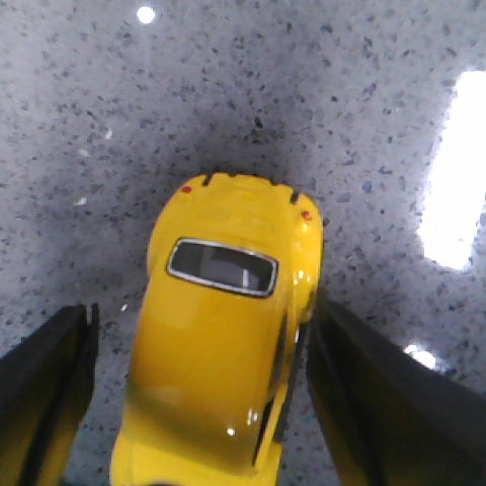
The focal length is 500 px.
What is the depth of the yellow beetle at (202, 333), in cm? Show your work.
Actual span ~ 3.6 cm
Endpoints: (138, 322), (294, 350)
Apparent span = sqrt((294 - 138)**2 + (350 - 322)**2) = 158 px
Distance from the camera = focal length * actual span / apparent span = 500 * 3.6 / 158 = 11.4 cm
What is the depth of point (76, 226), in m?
0.165
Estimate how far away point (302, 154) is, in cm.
14.2
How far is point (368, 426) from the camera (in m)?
0.087
